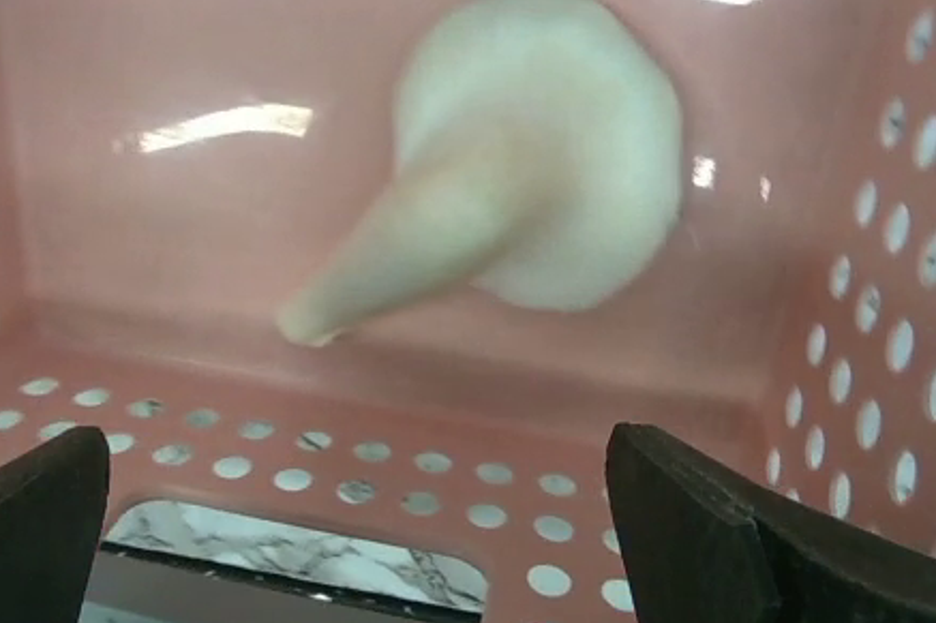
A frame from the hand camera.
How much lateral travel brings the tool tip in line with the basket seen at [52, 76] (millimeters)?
73 mm to the left
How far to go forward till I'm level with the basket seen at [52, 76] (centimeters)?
9.4 cm
